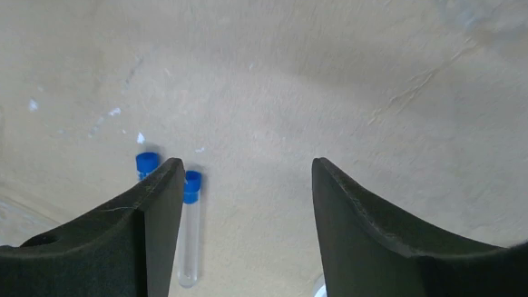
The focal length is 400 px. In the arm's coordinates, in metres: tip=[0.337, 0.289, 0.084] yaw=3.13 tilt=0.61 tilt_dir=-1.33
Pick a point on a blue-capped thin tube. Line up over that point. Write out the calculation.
Blue-capped thin tube: pixel (189, 239)
Where the gripper would land: (271, 114)
Error right in the image ≈ -0.053 m
Error up in the image ≈ -0.088 m
Image right, in the arm's axes = (cos(yaw), sin(yaw)) = (cos(3.13), sin(3.13)) = (-1.000, 0.012)
Image up, in the arm's axes = (-sin(yaw), cos(yaw)) = (-0.012, -1.000)
Move = error right · image right + error up · image up = -0.053 · (-1.000, 0.012) + (-0.088) · (-0.012, -1.000) = (0.054, 0.087) m
Target = tip + move = (0.337, 0.289) + (0.054, 0.087) = (0.391, 0.376) m
Length of the move = √(0.054² + 0.087²) = 0.102 m
Lined up already (within 0.02 m)? 0.102 ≥ 0.02, so no
